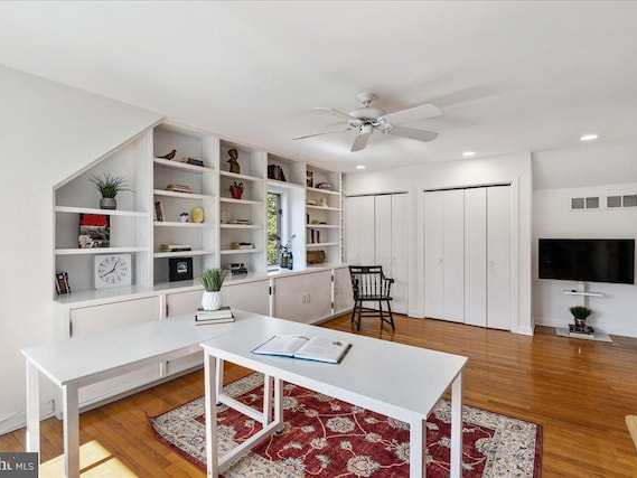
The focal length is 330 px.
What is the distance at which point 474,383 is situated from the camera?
2.89 m

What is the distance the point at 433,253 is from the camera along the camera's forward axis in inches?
196

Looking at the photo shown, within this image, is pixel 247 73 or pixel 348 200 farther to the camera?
pixel 348 200

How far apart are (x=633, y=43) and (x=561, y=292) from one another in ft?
12.0

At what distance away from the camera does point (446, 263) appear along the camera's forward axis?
193 inches

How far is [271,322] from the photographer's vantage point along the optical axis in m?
2.16

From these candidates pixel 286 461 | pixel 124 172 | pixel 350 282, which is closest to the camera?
pixel 286 461

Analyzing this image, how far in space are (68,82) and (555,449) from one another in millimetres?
3990

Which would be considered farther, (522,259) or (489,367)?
(522,259)

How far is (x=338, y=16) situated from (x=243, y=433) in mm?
2484

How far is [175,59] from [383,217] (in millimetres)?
3972

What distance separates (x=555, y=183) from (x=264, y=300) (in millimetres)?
4123

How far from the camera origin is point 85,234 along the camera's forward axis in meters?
2.76

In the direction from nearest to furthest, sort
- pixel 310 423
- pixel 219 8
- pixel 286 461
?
pixel 219 8 → pixel 286 461 → pixel 310 423

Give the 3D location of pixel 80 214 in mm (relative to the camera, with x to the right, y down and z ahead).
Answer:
(-1970, -203, 2770)

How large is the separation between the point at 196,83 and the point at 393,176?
3.60 m

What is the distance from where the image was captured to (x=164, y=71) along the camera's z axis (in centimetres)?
220

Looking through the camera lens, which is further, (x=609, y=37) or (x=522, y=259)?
(x=522, y=259)

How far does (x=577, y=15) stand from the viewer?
5.34 feet

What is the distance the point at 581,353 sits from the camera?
11.9 ft

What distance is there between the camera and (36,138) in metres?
2.32

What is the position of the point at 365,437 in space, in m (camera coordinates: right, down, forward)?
(0.30, 1.27, 2.14)

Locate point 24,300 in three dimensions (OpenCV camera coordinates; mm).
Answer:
(-2005, 420, 2284)
